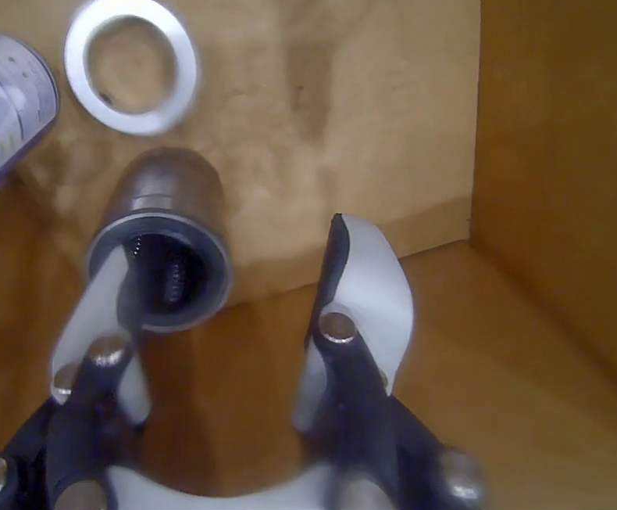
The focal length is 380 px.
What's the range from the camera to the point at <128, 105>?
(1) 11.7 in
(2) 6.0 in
(2) 6.0 in
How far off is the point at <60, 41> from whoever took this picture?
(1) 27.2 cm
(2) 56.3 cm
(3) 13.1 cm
(3) 13.1 cm
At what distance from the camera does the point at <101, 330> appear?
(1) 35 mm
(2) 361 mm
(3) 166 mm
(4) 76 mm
(4) 76 mm
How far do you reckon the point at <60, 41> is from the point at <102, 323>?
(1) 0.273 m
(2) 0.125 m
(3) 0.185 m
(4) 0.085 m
(2) 0.125 m
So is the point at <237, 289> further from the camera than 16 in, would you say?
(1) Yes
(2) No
(2) No
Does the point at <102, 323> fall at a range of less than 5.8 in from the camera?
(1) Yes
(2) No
(1) Yes
